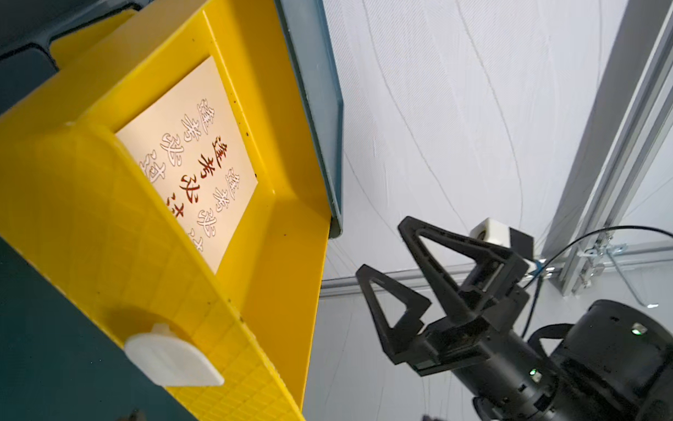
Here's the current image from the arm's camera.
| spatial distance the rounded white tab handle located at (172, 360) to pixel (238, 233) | 14.2 cm |
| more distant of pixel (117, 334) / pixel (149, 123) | Pixel (149, 123) |
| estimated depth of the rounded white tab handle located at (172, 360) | 12.9 cm |
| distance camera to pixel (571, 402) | 26.9 cm |
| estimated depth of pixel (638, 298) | 73.0 cm |
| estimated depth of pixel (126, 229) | 10.0 cm |
